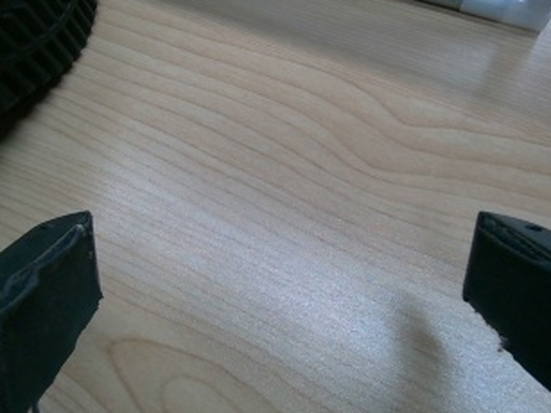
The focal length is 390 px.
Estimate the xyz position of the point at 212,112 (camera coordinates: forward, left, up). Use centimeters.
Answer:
(15.8, 2.6, 3.9)

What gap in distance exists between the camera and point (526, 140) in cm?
15.1

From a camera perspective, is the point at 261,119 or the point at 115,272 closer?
the point at 115,272

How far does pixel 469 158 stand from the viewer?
14.7 centimetres

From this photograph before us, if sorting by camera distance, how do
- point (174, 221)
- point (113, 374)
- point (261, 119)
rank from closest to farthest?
point (113, 374), point (174, 221), point (261, 119)

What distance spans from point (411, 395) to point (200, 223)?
0.266ft

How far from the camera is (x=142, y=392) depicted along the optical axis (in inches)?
4.21

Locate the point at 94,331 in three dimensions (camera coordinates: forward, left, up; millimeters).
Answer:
(114, 55, -38)

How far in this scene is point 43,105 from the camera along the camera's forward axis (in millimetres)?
161

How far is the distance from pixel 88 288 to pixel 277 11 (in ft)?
0.536

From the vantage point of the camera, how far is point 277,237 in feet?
0.429

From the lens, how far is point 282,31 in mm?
183

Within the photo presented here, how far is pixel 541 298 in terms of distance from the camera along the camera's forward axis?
0.074 metres

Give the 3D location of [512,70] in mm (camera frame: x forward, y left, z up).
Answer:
(169, -98, 57)

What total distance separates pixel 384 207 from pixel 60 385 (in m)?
0.115

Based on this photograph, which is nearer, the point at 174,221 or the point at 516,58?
the point at 174,221

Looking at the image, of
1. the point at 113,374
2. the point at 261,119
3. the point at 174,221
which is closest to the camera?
the point at 113,374

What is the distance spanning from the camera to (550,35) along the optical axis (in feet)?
0.590

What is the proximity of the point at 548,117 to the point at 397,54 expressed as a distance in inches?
2.48

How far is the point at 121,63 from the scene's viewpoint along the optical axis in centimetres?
17.4

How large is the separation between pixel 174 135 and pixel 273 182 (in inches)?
1.77

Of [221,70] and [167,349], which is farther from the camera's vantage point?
[221,70]

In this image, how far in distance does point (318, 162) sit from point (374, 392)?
0.077m
